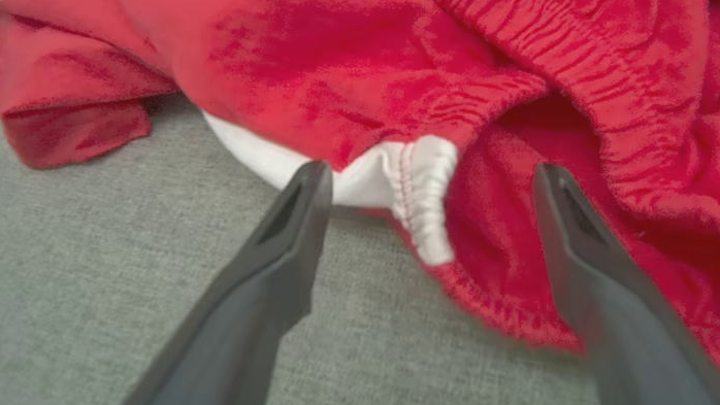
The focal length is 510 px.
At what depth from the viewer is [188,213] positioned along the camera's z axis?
0.15 meters

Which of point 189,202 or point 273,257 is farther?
point 189,202

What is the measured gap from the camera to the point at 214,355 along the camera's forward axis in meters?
0.07

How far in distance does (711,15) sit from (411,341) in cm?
10.2

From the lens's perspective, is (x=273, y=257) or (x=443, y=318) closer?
(x=273, y=257)

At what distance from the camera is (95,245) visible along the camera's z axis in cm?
16.1

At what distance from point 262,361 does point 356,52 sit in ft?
0.26

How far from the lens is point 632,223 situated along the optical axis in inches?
4.17

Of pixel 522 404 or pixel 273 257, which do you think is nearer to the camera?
pixel 273 257

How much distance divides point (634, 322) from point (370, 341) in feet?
0.21

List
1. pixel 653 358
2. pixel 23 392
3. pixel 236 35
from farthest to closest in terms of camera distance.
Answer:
pixel 23 392
pixel 236 35
pixel 653 358

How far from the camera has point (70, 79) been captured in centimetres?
16.7

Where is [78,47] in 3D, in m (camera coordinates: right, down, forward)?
(-0.089, -0.049, 0.167)

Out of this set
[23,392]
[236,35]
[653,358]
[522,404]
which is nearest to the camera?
[653,358]

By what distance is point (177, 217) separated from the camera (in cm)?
15.5

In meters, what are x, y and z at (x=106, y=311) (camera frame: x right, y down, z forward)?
(-0.068, 0.029, 0.150)

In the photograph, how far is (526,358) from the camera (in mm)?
109

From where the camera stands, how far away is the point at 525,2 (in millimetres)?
110

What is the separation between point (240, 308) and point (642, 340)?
0.06 m

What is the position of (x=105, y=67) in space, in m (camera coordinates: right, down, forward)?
(-0.081, -0.043, 0.167)

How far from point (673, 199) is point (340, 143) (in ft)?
0.24

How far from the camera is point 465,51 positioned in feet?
0.40

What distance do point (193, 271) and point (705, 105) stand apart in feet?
0.44
